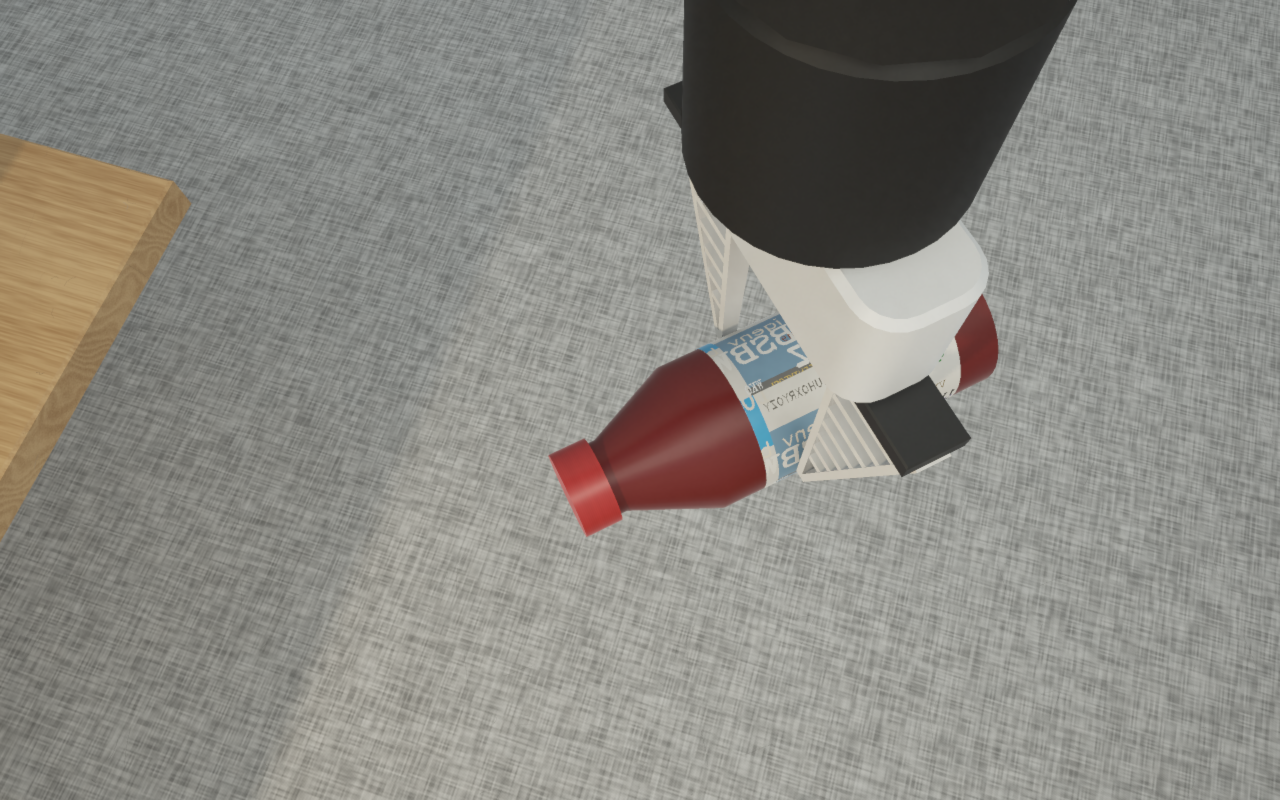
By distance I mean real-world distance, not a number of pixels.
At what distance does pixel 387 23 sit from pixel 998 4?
57.78 inches

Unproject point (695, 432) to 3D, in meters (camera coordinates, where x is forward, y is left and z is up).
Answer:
(0.295, -0.017, -0.010)

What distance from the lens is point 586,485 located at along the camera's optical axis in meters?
0.30

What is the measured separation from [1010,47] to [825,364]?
0.09 metres

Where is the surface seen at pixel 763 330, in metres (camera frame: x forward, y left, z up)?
(0.311, -0.041, 0.023)

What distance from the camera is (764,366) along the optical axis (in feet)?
0.99

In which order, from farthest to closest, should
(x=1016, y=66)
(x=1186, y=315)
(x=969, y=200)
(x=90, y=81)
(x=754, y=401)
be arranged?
1. (x=90, y=81)
2. (x=1186, y=315)
3. (x=754, y=401)
4. (x=969, y=200)
5. (x=1016, y=66)

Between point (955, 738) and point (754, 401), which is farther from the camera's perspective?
point (955, 738)

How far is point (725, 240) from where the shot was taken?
0.27 meters

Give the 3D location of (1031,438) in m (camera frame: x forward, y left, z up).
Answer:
(1.178, -0.488, -0.048)

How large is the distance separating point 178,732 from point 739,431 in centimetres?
100.7

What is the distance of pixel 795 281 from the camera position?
0.20 metres

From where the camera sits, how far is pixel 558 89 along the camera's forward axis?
4.526 ft

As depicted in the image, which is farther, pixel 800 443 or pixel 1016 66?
pixel 800 443

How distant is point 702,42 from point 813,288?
0.06 m

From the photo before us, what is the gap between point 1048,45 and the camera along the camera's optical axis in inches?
5.54

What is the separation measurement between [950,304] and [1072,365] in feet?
3.75

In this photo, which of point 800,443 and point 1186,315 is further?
point 1186,315

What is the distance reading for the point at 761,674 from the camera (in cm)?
107.7

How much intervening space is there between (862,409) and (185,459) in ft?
3.74

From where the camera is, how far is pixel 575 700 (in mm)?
1068

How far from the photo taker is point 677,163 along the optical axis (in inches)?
52.40

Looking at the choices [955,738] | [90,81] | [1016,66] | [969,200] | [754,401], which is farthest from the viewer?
[90,81]
